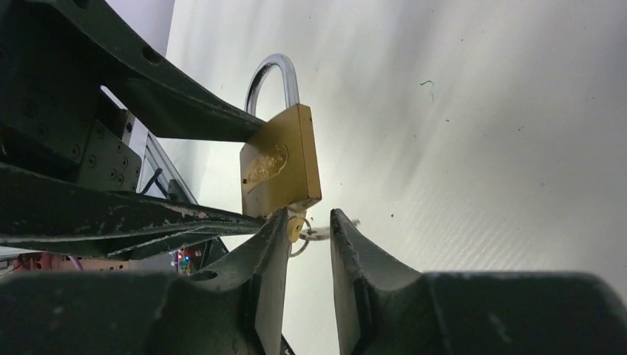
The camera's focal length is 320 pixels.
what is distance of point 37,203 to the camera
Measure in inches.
3.9 in.
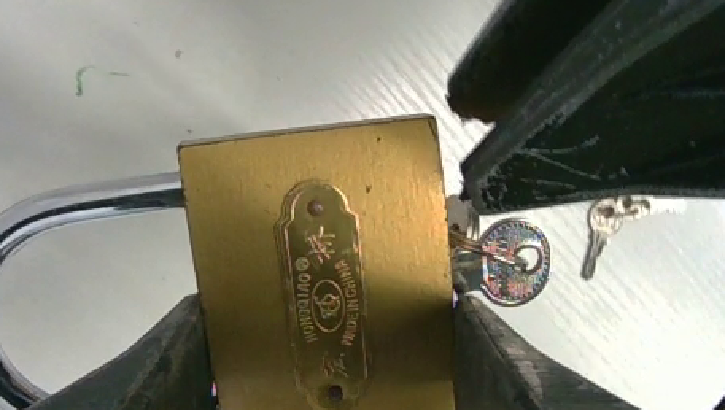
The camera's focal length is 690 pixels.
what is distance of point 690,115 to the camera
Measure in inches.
4.6 in.
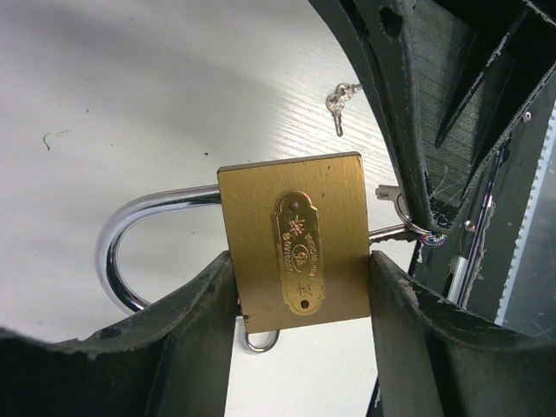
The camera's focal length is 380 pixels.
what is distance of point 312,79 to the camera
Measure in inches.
12.0 in.
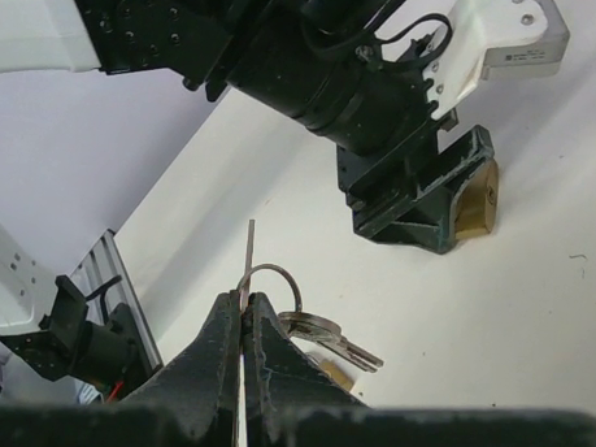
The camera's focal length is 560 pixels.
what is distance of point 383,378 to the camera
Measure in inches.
15.8 in.
